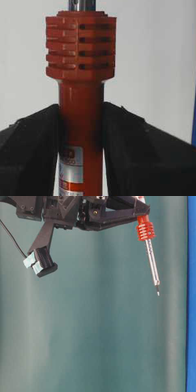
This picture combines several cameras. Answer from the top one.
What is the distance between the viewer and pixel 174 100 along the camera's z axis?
1.152 ft

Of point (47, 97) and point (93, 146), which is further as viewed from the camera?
point (47, 97)

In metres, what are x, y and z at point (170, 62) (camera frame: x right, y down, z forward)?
(0.056, -0.027, 0.335)

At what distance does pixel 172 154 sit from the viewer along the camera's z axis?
9.8 cm

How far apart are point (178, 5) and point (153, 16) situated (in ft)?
0.064

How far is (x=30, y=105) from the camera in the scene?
33.1 cm

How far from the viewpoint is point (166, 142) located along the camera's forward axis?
10.6cm

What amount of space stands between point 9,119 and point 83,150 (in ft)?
0.616

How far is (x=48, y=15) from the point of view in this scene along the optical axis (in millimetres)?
303

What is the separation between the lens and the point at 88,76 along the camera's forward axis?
0.146 meters

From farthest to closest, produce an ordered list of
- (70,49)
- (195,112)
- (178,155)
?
(195,112)
(70,49)
(178,155)

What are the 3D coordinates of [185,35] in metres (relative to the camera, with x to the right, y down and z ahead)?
(0.065, -0.046, 0.326)

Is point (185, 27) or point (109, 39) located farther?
point (185, 27)

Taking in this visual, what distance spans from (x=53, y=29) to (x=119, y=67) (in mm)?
184

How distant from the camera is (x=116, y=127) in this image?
12.3cm

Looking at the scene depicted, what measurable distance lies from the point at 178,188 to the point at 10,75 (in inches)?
9.87

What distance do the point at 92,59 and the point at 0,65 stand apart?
182mm

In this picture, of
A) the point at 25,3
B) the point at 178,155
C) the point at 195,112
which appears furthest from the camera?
the point at 195,112

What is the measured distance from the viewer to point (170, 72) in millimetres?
339

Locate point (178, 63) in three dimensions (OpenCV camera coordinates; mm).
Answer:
(62, -27, 336)

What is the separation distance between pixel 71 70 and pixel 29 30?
0.169m

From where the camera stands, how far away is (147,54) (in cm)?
32.9

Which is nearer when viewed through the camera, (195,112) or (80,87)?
(80,87)
